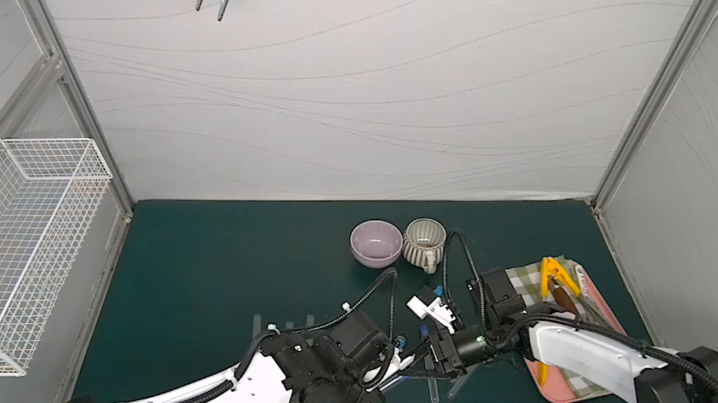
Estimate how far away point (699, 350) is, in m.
0.505
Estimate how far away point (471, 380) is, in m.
0.934
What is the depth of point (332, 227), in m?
1.099
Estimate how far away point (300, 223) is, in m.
1.090
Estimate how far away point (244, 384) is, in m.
0.521
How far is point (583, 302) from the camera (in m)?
1.029
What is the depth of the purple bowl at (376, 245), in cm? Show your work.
Physical size ≈ 11.7 cm
Edge pixels: (349, 245), (402, 245)
Apparent size = 402 - 349 = 53 px
Focal length ≈ 500 px
Distance = focal length · physical size / apparent size = 500 · 11.7 / 53 = 110.4 cm
